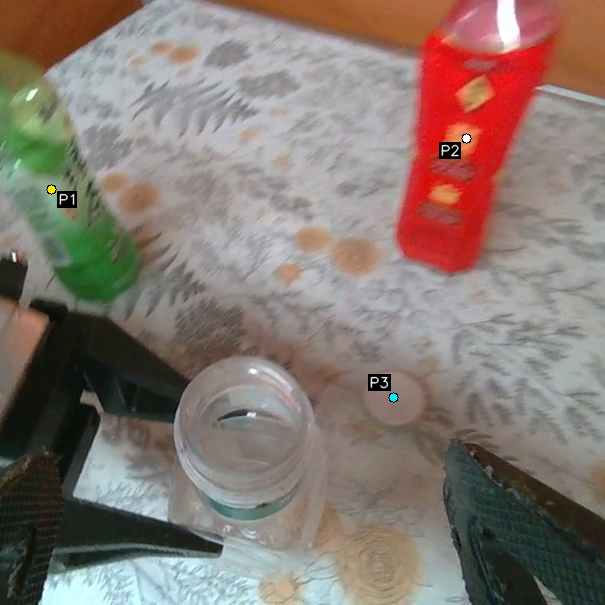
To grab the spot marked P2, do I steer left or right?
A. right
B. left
A
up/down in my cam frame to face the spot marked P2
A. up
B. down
A
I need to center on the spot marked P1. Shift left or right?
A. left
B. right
A
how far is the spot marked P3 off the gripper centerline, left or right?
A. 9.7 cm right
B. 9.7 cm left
A
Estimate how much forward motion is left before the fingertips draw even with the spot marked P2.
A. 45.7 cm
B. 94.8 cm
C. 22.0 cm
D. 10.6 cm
C
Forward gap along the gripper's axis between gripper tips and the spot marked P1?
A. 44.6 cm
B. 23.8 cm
B
